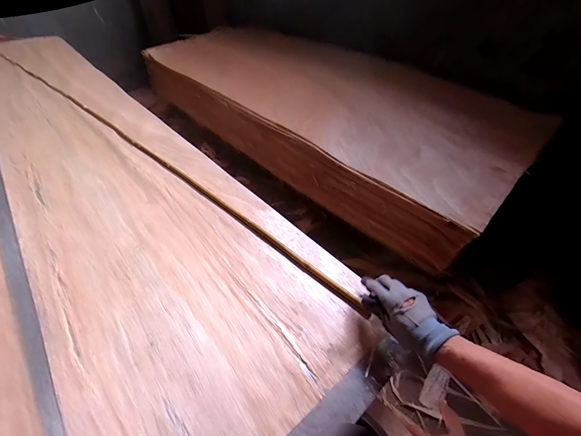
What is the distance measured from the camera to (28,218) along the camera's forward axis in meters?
0.719

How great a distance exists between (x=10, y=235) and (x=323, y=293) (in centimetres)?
75.0

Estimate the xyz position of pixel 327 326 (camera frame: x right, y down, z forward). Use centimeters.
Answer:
(7.3, 21.1, 55.5)

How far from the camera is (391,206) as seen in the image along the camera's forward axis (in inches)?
47.82

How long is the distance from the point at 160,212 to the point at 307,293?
1.458 feet

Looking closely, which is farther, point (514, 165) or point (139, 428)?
point (514, 165)

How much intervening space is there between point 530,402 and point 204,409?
45.3cm

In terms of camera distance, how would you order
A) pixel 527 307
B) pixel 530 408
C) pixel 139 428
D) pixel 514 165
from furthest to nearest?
pixel 527 307 → pixel 514 165 → pixel 139 428 → pixel 530 408

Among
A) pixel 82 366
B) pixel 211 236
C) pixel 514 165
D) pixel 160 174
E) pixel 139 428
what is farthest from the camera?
pixel 514 165

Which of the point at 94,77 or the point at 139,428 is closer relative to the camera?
the point at 139,428

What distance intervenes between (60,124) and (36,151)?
17.4cm

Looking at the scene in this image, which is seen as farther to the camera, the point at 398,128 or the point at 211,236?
the point at 398,128

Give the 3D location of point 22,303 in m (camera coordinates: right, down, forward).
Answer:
(-0.532, 0.169, 0.564)

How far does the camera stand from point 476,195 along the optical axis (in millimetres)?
1175

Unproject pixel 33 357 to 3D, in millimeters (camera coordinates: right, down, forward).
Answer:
(-447, 244, 495)

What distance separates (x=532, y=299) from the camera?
61.95 inches

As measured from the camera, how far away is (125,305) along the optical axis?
1.862 feet

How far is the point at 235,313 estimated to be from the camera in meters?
0.566

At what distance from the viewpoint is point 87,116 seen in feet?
3.542

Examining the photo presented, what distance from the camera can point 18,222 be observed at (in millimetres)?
706

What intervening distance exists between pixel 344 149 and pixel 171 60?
1.817 m

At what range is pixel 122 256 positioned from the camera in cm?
65.4

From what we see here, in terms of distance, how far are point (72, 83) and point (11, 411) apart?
137.6 centimetres
